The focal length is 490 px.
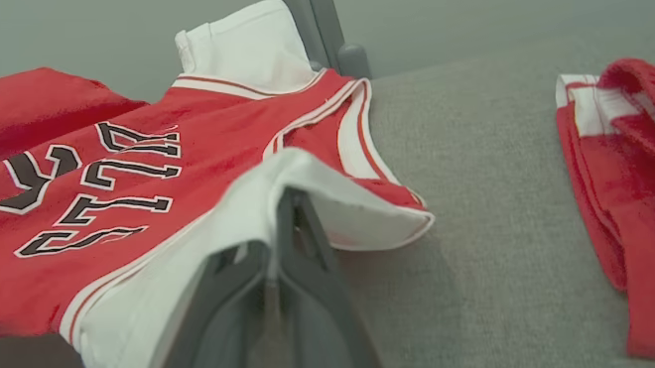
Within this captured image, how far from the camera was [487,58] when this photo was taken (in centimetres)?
35.9

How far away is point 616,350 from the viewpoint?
18.6 centimetres

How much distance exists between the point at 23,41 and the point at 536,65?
67.5 cm

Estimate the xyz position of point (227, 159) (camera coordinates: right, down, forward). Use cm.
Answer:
(-6.3, -1.5, 30.2)

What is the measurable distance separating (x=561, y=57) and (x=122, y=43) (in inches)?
22.02

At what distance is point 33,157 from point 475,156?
0.275m

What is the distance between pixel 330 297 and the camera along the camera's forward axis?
74mm

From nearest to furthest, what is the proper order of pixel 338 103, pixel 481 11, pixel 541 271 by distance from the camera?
pixel 541 271
pixel 338 103
pixel 481 11

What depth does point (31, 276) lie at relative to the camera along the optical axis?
0.719 ft

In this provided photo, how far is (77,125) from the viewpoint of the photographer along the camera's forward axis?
336 mm

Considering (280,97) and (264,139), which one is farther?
(280,97)

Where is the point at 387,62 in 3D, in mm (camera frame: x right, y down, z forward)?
(82, -169, 695)

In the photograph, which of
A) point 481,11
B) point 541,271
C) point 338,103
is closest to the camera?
point 541,271

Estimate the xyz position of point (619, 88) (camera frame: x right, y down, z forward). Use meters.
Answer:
(0.134, -0.045, 0.244)

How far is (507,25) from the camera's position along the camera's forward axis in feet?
2.147

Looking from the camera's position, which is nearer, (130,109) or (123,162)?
(123,162)

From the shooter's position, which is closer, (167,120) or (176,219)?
(176,219)

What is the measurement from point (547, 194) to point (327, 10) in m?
0.469

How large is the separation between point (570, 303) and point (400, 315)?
0.064 metres

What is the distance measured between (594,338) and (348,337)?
0.157m

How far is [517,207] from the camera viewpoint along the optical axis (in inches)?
9.53

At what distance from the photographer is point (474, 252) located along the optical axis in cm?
22.8

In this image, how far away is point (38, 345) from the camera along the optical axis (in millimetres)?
246
